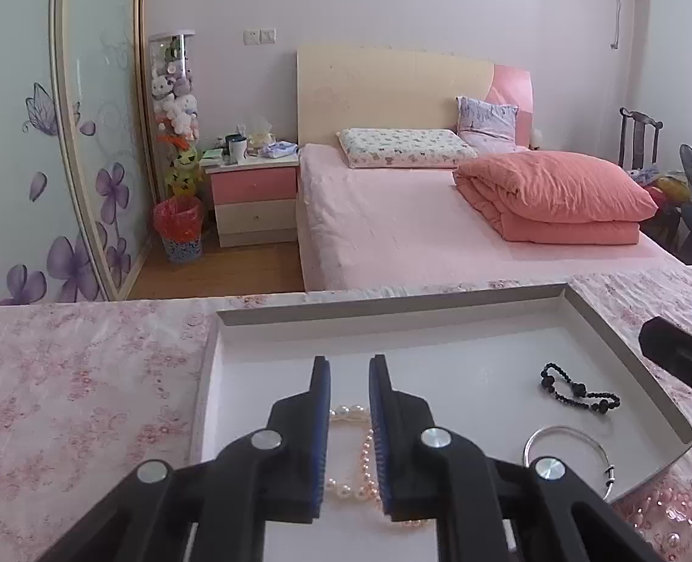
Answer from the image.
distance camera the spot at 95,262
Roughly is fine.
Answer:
about 51 in
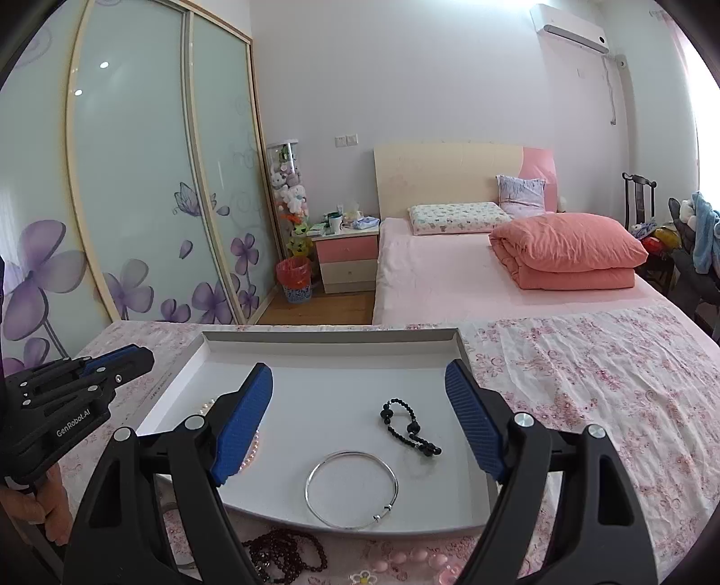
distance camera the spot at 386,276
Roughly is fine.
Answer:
about 48 in
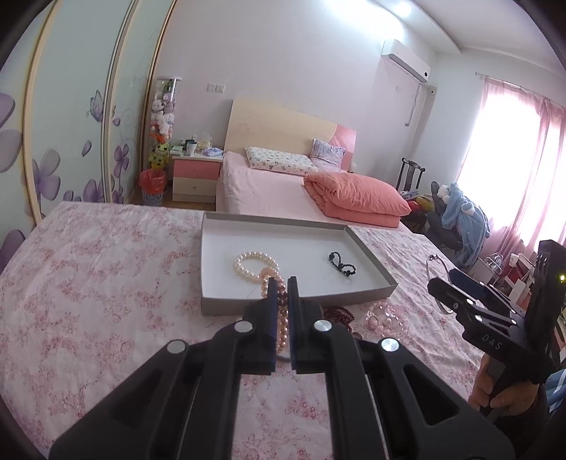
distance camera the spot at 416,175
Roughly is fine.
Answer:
about 100 in
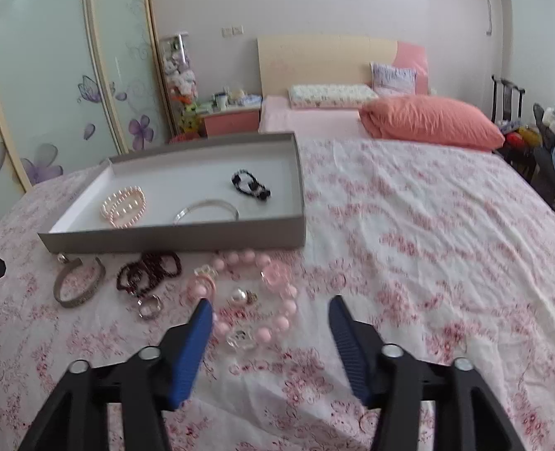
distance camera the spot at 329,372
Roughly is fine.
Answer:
about 5 in
